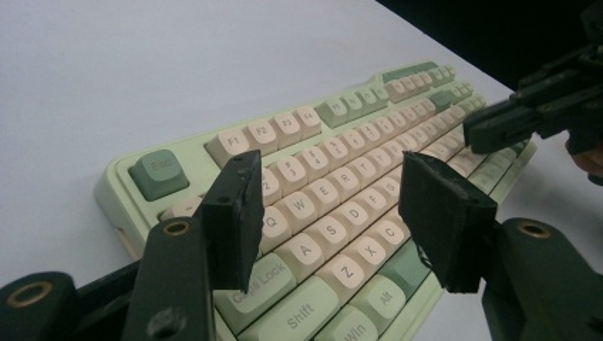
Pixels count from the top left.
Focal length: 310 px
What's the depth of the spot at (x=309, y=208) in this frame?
About 15.3 centimeters from the camera.
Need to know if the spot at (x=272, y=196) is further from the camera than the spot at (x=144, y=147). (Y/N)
N
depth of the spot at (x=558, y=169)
Around 35.7 centimeters.
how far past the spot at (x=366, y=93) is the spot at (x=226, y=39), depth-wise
Something like 6.8 centimeters.
